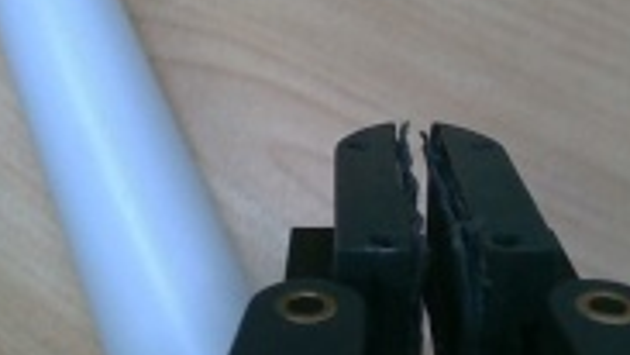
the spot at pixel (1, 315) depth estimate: 140 mm.
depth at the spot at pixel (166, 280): 127 mm.
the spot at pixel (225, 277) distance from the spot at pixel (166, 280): 10 mm.
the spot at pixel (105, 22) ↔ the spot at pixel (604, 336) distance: 117 mm.
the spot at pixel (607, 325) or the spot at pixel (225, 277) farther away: The spot at pixel (225, 277).
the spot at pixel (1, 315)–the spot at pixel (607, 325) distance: 111 mm.
